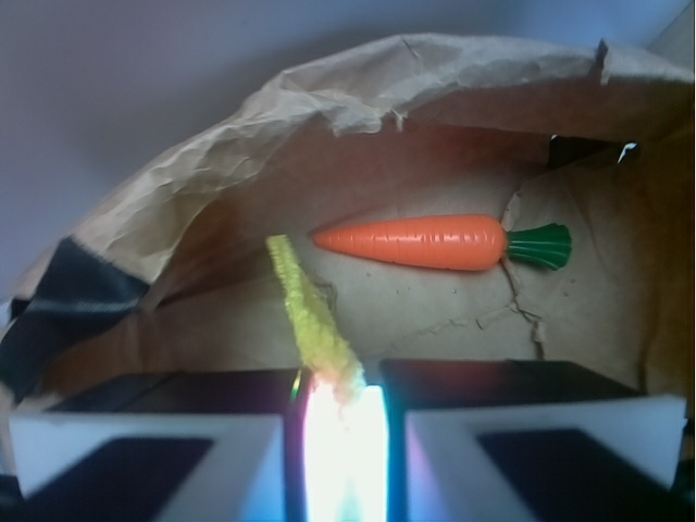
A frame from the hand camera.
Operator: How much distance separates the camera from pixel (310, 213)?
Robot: 18.8 cm
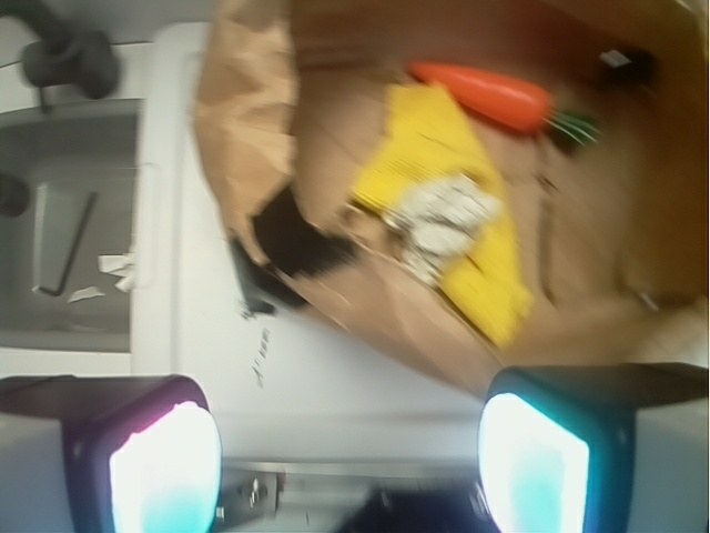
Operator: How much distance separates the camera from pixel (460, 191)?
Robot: 20.5 cm
